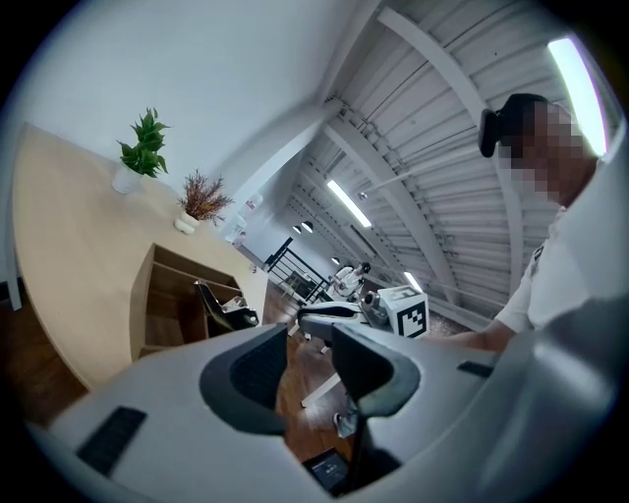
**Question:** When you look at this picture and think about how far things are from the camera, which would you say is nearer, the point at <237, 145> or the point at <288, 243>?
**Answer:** That's the point at <237, 145>.

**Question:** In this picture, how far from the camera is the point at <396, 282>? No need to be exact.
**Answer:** That's 14 feet.

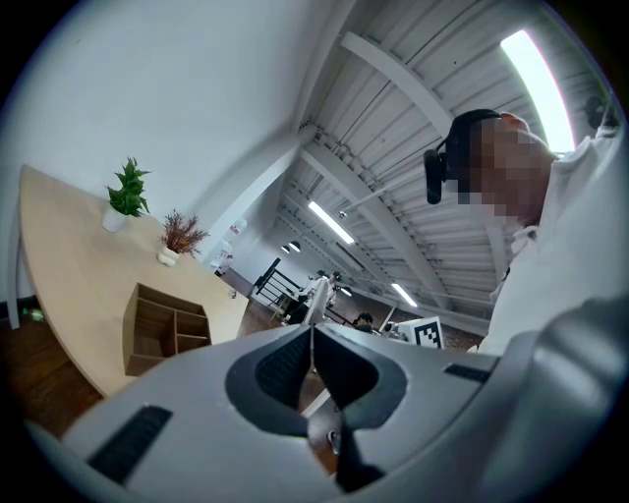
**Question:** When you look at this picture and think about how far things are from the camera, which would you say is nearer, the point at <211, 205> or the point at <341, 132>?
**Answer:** That's the point at <211, 205>.

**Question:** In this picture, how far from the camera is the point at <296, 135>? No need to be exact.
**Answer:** That's 6 feet.

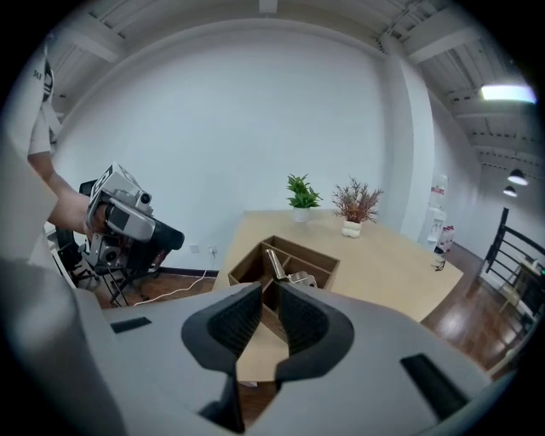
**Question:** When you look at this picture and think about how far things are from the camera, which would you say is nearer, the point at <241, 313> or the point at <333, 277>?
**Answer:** That's the point at <241, 313>.

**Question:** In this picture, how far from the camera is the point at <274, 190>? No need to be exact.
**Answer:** That's 3 feet.

